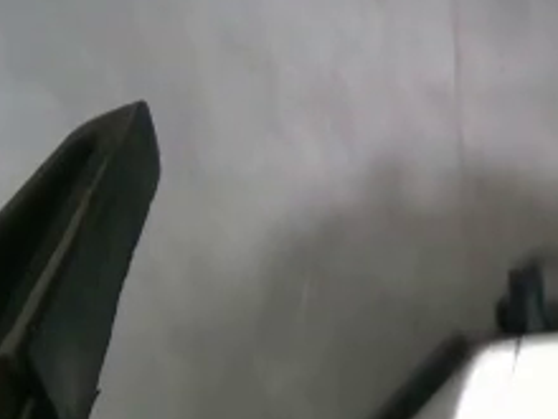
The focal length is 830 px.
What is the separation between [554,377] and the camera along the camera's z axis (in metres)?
0.50

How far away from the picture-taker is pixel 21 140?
758 mm

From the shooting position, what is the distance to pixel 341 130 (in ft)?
2.49

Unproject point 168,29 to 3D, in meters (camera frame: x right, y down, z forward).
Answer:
(-0.096, -0.161, 0.758)

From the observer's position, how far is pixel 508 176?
0.76 metres

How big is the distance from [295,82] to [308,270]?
170 millimetres

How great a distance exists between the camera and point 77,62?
2.487ft

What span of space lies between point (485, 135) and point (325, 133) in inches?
5.82

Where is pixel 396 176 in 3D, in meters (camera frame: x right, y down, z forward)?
(0.108, -0.031, 0.757)

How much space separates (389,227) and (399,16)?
0.637ft

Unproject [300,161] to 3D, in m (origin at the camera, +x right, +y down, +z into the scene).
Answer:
(0.020, -0.044, 0.758)

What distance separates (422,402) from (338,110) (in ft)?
1.01

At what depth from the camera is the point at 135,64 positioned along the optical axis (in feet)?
2.49

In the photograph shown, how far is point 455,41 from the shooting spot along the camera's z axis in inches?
29.73

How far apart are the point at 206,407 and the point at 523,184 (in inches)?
13.77

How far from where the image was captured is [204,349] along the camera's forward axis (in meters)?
0.76

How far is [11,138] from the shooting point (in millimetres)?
758

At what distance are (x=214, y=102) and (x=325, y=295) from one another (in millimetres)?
200
